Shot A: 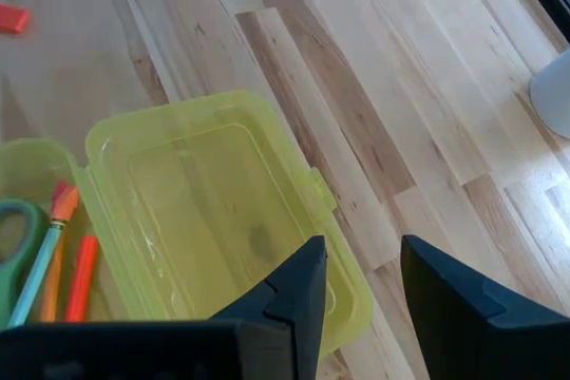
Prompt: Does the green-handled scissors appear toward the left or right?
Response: left

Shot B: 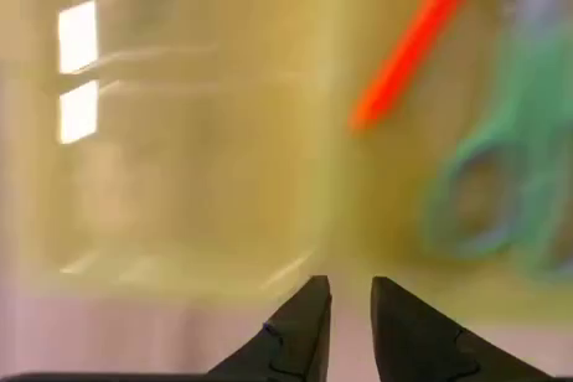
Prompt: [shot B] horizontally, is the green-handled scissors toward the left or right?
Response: right

